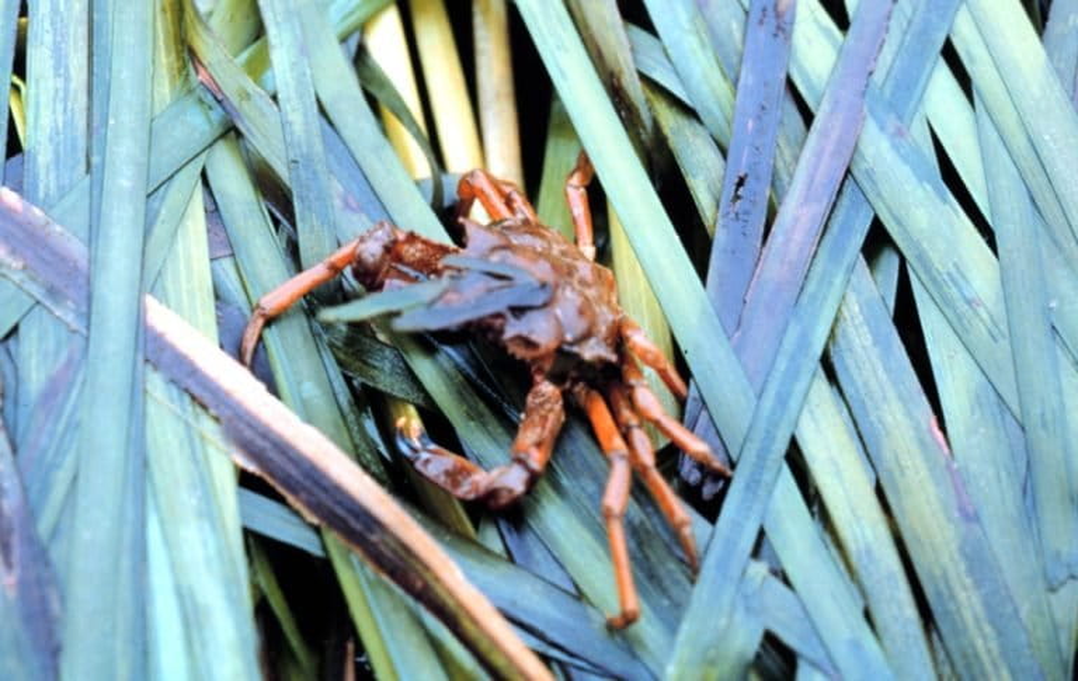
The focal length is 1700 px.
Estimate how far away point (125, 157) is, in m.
0.249
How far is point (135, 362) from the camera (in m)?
0.235
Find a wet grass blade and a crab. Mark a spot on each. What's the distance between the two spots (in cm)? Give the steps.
Wet grass blade: at (692, 320), depth ≈ 24.7 cm
Crab: at (531, 330), depth ≈ 23.7 cm
Difference across the image ≈ 2.4 cm
Depth difference = 24.7 − 23.7 = 1.0 cm
Total distance = √(difference across the image² + depth difference²) = √(2.4² + 1.0²) = 2.6 cm
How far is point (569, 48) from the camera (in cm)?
26.4
